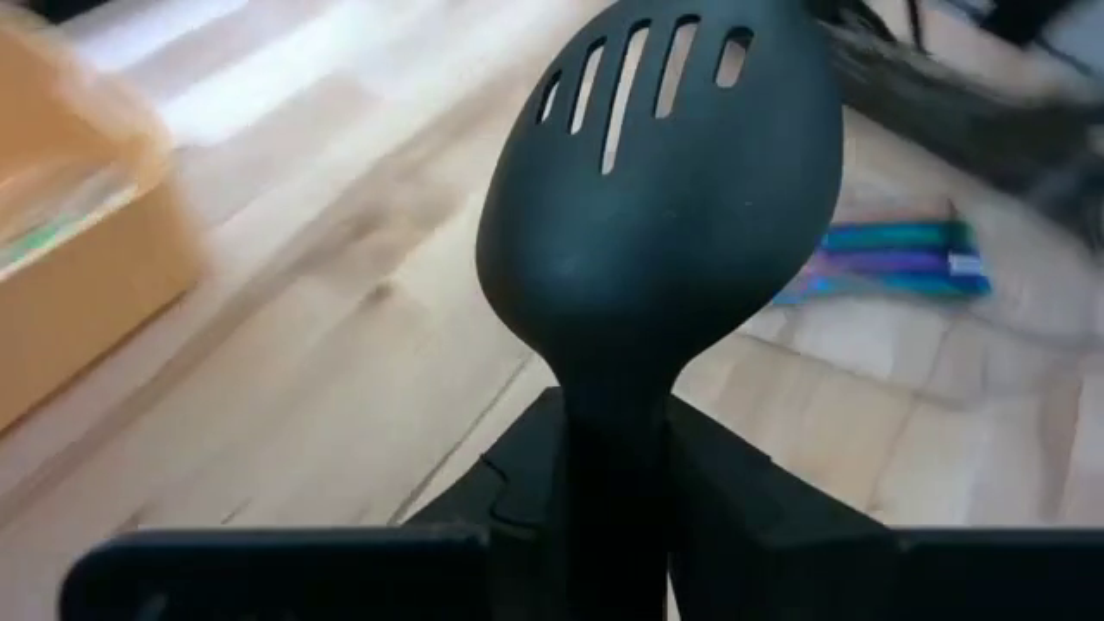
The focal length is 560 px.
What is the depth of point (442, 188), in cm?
37.0
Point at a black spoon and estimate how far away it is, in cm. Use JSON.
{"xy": [639, 252], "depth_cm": 8.6}
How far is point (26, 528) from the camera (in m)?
0.245
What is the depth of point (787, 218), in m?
0.087
